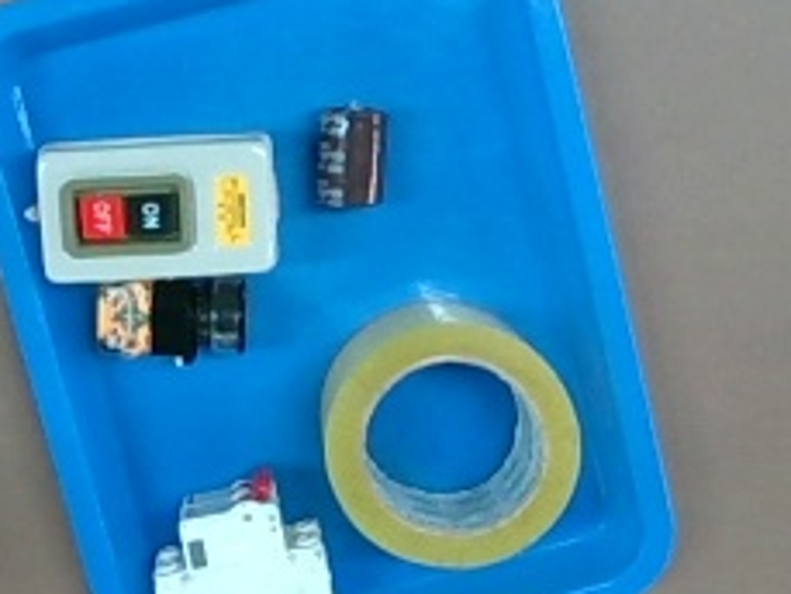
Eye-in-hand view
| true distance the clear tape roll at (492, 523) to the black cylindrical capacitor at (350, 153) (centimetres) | 17.4 |
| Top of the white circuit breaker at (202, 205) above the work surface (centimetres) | 5.6 |
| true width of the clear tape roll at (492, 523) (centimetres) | 10.9 |
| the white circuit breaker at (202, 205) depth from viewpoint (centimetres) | 55.6 |
